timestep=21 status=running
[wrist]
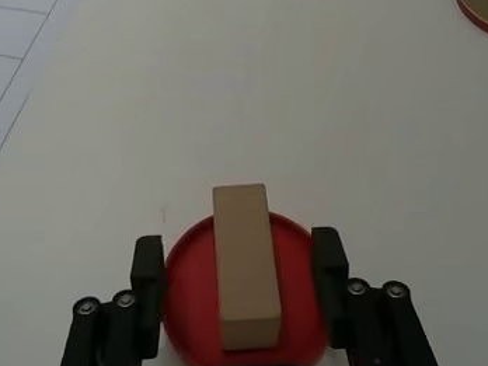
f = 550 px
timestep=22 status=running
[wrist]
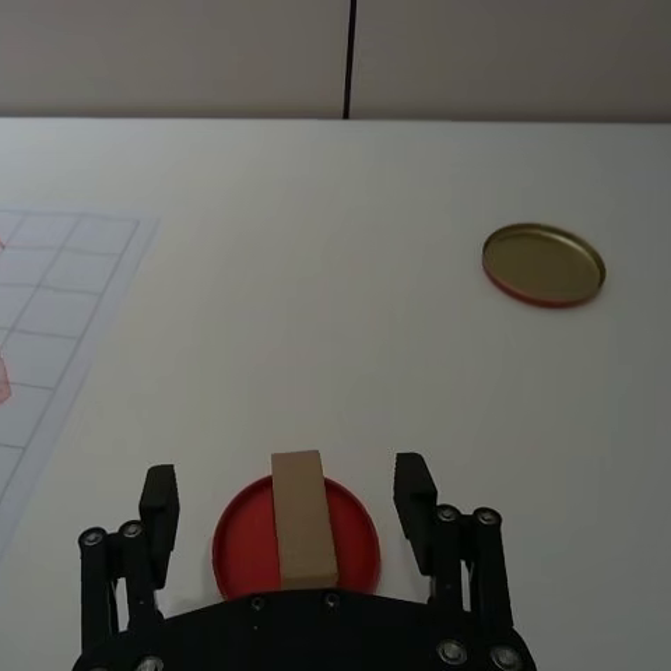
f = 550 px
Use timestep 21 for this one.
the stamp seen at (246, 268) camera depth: 17cm
